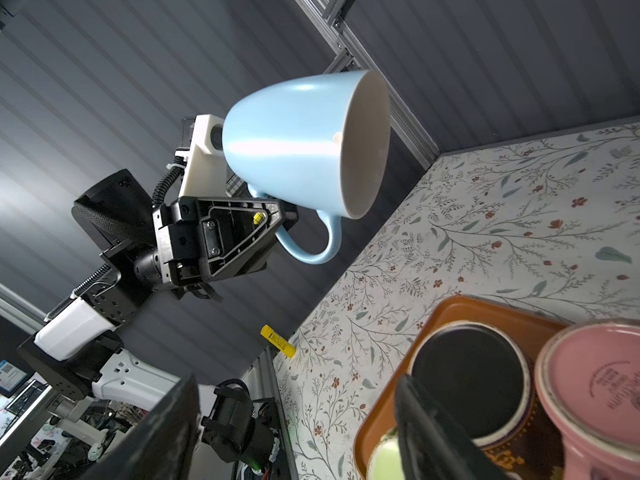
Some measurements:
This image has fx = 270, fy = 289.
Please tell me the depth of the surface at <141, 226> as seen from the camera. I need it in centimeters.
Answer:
About 25.1 centimeters from the camera.
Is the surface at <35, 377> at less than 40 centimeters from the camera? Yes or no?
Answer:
no
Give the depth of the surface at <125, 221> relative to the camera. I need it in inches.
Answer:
Roughly 9.5 inches.
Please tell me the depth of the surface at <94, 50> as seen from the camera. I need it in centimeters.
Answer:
That's 56.4 centimeters.
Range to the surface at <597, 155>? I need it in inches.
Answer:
Looks like 17.0 inches.
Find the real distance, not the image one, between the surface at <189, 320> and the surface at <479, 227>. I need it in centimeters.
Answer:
Somewhere around 72.2 centimeters.
